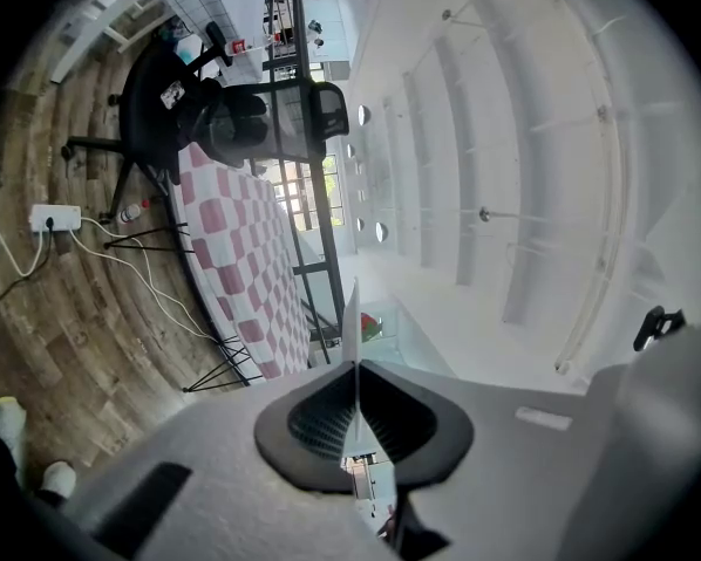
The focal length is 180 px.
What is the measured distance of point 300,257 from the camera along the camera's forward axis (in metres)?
1.18

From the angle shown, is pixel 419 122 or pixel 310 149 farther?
pixel 419 122

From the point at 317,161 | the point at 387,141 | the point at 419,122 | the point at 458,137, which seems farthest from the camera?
the point at 387,141

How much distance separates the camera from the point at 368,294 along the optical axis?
186.22 inches

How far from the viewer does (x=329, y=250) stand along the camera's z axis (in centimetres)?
109.7

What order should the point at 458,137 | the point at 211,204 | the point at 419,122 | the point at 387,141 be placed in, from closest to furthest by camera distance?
the point at 211,204 < the point at 458,137 < the point at 419,122 < the point at 387,141

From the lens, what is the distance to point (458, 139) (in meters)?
2.58

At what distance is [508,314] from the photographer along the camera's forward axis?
2.58 m

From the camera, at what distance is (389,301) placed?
4449 mm

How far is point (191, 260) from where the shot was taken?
0.96 m

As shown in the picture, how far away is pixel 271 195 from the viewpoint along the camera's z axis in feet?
2.78

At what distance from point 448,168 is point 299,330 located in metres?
4.22

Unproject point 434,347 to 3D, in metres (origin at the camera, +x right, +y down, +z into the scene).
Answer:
(1.424, 1.141, 2.751)

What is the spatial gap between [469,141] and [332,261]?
12.355 ft

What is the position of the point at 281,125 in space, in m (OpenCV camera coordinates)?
(-0.333, -0.753, 0.661)

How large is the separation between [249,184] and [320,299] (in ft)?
8.60

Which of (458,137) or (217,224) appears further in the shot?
(458,137)

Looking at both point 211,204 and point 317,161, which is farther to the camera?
point 317,161

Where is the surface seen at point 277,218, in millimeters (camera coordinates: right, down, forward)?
(-413, -351, 925)

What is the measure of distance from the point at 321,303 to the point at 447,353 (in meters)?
2.27

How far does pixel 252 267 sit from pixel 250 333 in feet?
0.73

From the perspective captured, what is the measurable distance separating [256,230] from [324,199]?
470 millimetres

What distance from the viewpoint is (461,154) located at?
2705mm
